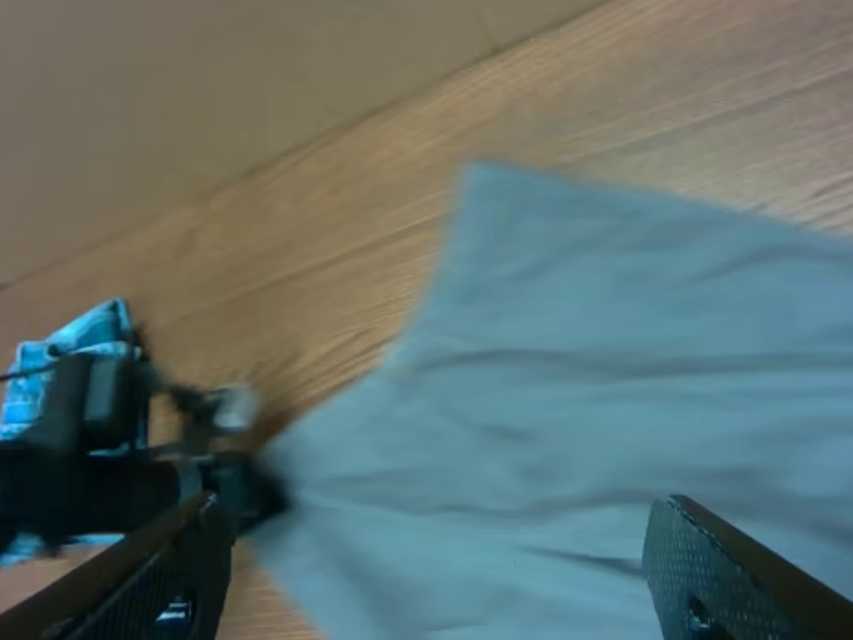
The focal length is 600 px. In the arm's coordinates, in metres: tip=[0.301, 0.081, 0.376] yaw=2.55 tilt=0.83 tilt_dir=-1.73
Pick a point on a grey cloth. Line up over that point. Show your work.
Grey cloth: pixel (659, 345)
Where the gripper would land: (660, 504)
Error right in the image ≈ 0.010 m
Error up in the image ≈ 0.119 m
Image right, in the arm's axes = (cos(yaw), sin(yaw)) = (cos(2.55), sin(2.55)) = (-0.830, 0.558)
Image up, in the arm's axes = (-sin(yaw), cos(yaw)) = (-0.558, -0.830)
Move = error right × image right + error up × image up = 0.010 × (-0.830, 0.558) + 0.119 × (-0.558, -0.830) = (-0.075, -0.093) m
New position = tip + move = (0.301, 0.081) + (-0.075, -0.093) = (0.226, -0.012) m
Distance to move = √((-0.075)² + (-0.093)²) = 0.119 m
Lined up before the move (within 0.02 m)? 0.119 ≥ 0.02, so no
